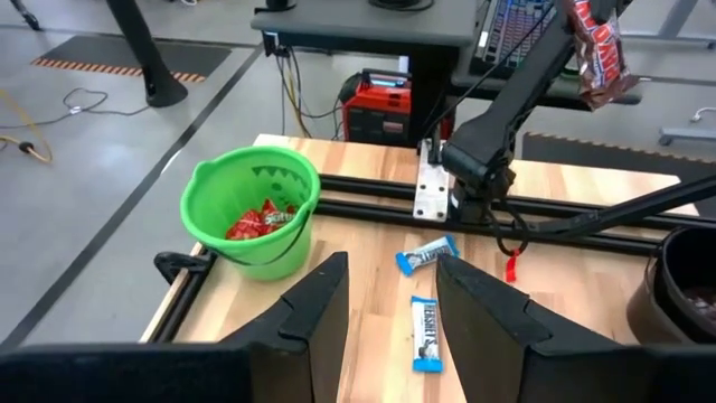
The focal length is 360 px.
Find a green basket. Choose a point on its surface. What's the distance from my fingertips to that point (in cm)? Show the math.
Where the fingertips would meet: pixel (394, 268), depth ≈ 11.0 cm
Green basket: pixel (262, 172), depth ≈ 51.7 cm
Ahead = object depth − fingertip depth = 51.7 − 11.0 = 40.7 cm
Right of the fingertips ≈ -15.1 cm
Down from the fingertips ≈ -6.5 cm
Distance = √(ahead² + right² + down²) = √(40.7² + (-15.1)² + (-6.5)²) = 43.9 cm
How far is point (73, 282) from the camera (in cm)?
148.5
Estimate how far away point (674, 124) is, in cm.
203.1
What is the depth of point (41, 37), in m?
3.000
